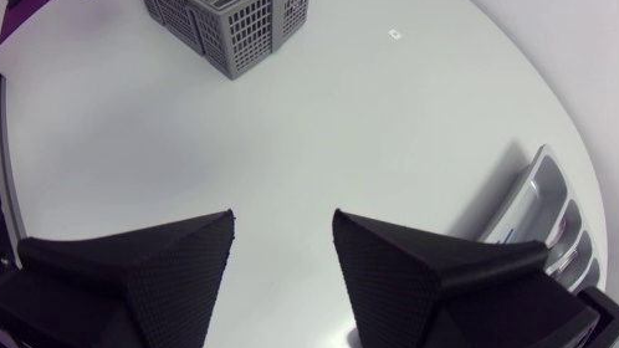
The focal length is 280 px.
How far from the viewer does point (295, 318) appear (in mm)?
262

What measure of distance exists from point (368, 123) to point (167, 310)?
0.302 metres

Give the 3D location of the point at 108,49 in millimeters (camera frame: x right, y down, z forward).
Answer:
(-306, -185, 320)

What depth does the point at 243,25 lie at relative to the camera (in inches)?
9.98

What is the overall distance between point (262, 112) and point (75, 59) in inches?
13.34

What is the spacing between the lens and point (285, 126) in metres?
0.316

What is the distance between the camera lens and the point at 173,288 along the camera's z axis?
68mm

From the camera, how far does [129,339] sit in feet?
0.147

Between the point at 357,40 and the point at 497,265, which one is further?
the point at 357,40

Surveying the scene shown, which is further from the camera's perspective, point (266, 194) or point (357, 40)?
point (357, 40)

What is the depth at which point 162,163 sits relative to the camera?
28.8 centimetres

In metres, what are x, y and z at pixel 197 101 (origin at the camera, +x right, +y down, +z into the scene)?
(-0.135, -0.086, 0.312)

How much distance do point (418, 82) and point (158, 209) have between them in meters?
0.363

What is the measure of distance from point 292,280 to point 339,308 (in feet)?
0.192

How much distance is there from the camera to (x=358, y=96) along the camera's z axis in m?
0.337

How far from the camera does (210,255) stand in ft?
0.327

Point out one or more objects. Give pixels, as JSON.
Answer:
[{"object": "organizer", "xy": [541, 214]}]

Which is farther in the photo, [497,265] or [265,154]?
[265,154]
